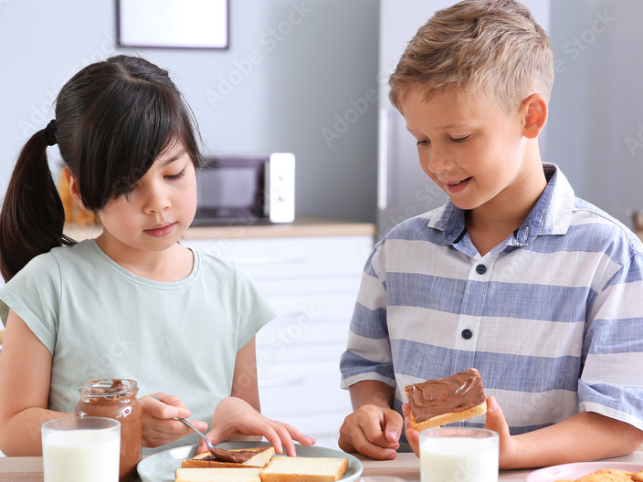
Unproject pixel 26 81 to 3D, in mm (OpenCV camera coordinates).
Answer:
(-1126, -607, 3217)

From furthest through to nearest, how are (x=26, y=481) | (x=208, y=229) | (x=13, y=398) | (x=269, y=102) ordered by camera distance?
(x=269, y=102), (x=208, y=229), (x=13, y=398), (x=26, y=481)

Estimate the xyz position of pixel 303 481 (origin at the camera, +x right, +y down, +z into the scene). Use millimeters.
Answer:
(-18, 240, 846)

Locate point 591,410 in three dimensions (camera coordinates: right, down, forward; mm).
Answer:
(322, 202, 1016)

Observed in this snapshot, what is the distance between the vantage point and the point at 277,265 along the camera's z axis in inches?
118

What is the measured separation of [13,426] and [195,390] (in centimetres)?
26

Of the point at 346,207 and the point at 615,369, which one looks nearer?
the point at 615,369

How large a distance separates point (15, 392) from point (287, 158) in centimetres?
208

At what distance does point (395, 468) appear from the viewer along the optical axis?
0.95m

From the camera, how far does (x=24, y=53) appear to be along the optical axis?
321 cm

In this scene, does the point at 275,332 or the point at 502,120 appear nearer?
the point at 502,120

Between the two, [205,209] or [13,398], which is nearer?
[13,398]

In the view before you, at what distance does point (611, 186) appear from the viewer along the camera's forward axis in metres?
3.73

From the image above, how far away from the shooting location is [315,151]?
11.8 feet

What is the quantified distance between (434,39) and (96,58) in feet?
8.05

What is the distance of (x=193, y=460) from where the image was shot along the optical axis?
2.93ft

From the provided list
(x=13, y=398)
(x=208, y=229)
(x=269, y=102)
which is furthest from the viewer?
(x=269, y=102)

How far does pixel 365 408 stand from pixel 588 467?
0.27m

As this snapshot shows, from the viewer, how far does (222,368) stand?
1.27 metres

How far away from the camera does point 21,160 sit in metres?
1.25

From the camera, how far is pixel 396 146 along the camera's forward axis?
322cm

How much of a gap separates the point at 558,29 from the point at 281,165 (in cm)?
152

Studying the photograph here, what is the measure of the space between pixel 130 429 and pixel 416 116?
53cm
